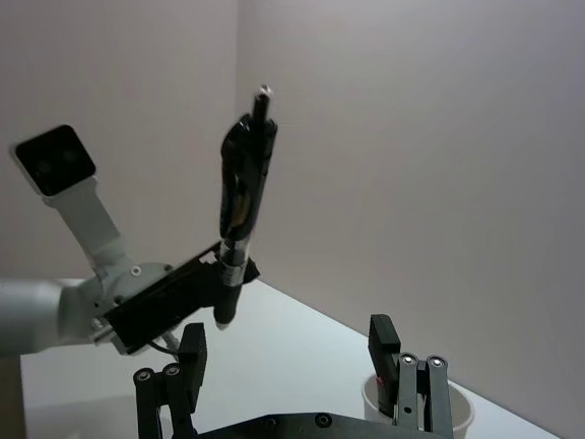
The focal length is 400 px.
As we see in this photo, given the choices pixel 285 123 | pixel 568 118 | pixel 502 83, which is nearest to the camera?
pixel 568 118

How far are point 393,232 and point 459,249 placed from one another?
11.0 centimetres

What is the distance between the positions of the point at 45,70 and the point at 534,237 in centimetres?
70.8

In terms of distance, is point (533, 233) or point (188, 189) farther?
point (188, 189)

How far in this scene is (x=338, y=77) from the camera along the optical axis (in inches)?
26.40

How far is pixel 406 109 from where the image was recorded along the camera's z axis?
58.4 cm

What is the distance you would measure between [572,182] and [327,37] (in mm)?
431

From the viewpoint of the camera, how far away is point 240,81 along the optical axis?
2.997 feet

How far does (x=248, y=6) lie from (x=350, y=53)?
318mm

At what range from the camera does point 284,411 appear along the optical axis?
497 mm

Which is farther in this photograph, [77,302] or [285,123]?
[285,123]

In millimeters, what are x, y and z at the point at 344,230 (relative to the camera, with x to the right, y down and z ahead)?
(92, 19, 711)

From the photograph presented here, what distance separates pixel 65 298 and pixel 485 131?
1.642ft

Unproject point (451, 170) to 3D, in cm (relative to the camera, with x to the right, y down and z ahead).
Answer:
(21.4, -6.7, 54.6)

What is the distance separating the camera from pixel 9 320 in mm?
319

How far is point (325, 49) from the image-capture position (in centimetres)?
68.1

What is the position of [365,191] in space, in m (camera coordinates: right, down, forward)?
(0.119, -0.046, 0.666)

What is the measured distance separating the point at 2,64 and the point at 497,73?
66.0 cm

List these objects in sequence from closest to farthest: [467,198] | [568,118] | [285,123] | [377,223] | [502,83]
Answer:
[568,118] → [502,83] → [467,198] → [377,223] → [285,123]

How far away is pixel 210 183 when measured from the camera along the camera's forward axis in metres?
0.88

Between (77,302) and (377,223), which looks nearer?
(77,302)

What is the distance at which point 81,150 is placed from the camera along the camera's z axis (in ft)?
0.90

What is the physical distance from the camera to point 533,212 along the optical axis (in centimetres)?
47.1
